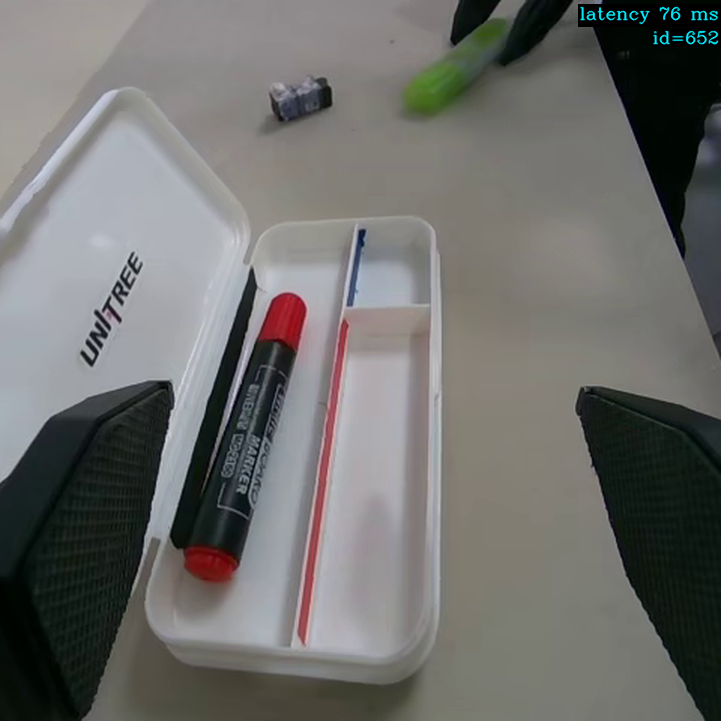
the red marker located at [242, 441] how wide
18mm
